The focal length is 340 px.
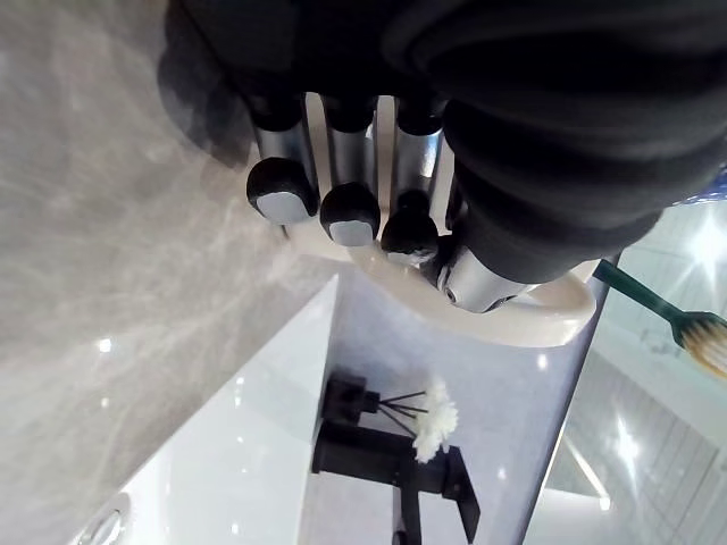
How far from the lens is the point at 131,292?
10.0cm

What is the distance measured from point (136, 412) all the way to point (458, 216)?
12.0 cm

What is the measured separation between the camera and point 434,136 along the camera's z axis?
0.325 feet

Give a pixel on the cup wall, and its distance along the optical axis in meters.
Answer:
(517, 324), 0.151 meters

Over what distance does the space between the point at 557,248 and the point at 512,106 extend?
0.03 metres

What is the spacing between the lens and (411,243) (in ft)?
0.35

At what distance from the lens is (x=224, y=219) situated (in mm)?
137

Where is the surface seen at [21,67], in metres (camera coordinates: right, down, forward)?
(-0.064, -0.039, 0.061)

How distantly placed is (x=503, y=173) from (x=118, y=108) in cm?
9.0

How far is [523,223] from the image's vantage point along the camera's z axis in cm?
6.8

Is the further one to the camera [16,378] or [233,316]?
[233,316]

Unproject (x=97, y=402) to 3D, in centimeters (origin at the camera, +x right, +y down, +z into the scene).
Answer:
(-7.7, 3.4, 9.7)

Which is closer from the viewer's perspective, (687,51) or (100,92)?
(687,51)

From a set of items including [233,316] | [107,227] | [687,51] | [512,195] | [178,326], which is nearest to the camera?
[687,51]

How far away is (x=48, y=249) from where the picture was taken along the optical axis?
0.243 ft

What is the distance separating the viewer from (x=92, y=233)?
84 mm

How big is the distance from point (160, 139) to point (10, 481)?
0.09 meters

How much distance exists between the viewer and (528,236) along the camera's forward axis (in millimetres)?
69

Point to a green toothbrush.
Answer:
(676, 324)
